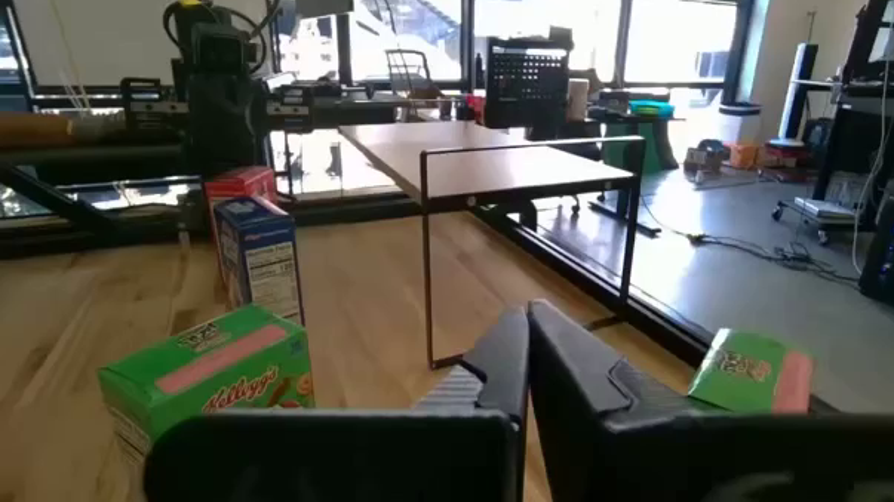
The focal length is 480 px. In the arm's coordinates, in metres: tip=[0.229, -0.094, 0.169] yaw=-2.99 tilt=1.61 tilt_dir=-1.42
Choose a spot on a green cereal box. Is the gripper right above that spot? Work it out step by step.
Green cereal box: at (232, 363)
Where the gripper would land: below the picture
Offset right in the picture: about -0.116 m
Offset up in the picture: about 0.076 m
Picture right, in the arm's axes = (cos(yaw), sin(yaw)) = (cos(-2.99), sin(-2.99)) = (-0.989, -0.151)
Picture up, in the arm's axes = (-sin(yaw), cos(yaw)) = (0.151, -0.989)
Move = offset right * picture right + offset up * picture up = -0.116 * (-0.989, -0.151) + 0.076 * (0.151, -0.989) = (0.126, -0.058) m
Target = tip + move = (0.229, -0.094) + (0.126, -0.058) = (0.355, -0.152) m
Distance to move = sqrt(0.126^2 + (-0.058)^2) = 0.139 m
Lined up (within 0.02 m)? 0.139 >= 0.02, so no
